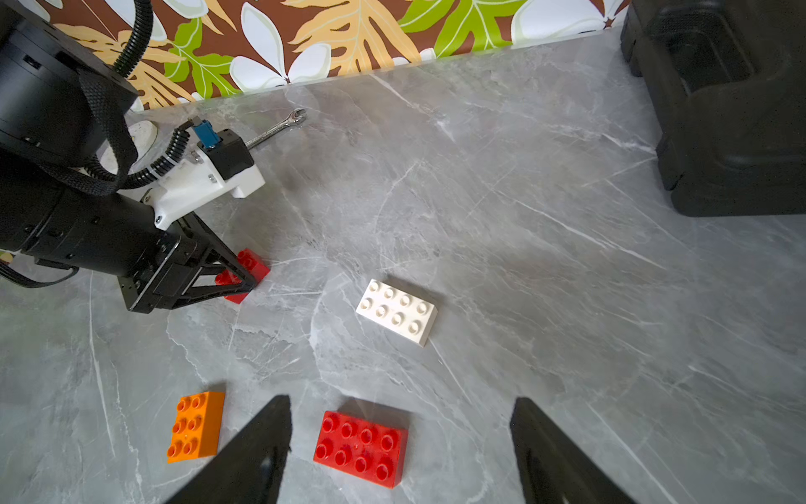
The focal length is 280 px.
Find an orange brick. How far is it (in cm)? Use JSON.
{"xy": [197, 427], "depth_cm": 24.6}
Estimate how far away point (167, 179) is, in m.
0.235
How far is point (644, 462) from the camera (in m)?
0.175
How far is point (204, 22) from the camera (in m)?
0.466
